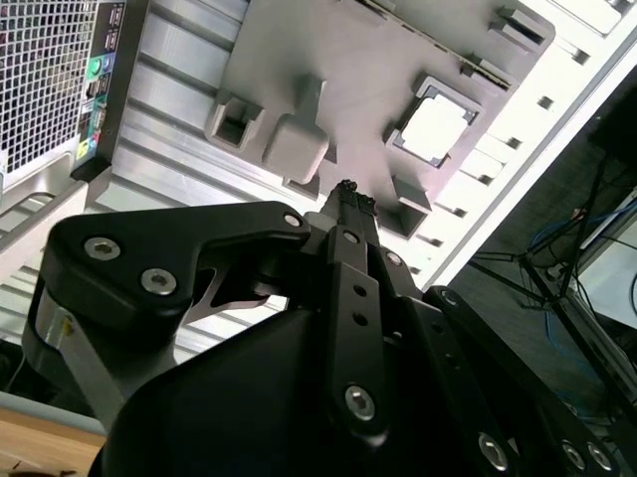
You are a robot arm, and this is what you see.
Could you estimate how far the spot at pixel (559, 35) is from the camera? (in centimeters) Format: JSON
Answer: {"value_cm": 30.3}
Camera-to-spot at pixel (471, 127) range? (in centimeters) Format: JSON
Answer: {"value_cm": 33.6}
How distant is the spot at pixel (495, 190) from the spot at pixel (271, 397)? (in centimeters) Format: JSON
Answer: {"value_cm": 36.5}
what depth is the spot at pixel (372, 70) at
(in centimeters) Format: JSON
Answer: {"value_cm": 31.6}
From the camera, how far is the spot at pixel (431, 326)? (in centimeters) Format: JSON
Answer: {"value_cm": 9.4}
Find the depth of the spot at pixel (495, 190). (in centimeters) Format: JSON
Answer: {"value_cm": 37.5}
distance from camera to the spot at pixel (271, 397)? (in centimeters) Format: JSON
Answer: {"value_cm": 6.5}
